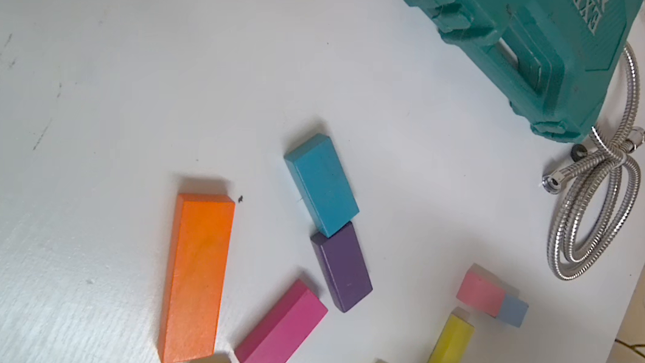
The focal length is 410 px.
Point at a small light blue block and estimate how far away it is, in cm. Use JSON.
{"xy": [314, 164], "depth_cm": 26.0}
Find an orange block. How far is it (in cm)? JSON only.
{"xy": [204, 215], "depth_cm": 22.3}
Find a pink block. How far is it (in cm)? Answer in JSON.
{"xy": [289, 321], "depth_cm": 27.3}
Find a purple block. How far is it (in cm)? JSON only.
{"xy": [338, 251], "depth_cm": 28.9}
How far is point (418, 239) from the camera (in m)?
0.352
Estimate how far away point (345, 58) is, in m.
0.271
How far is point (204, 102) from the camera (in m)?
0.223
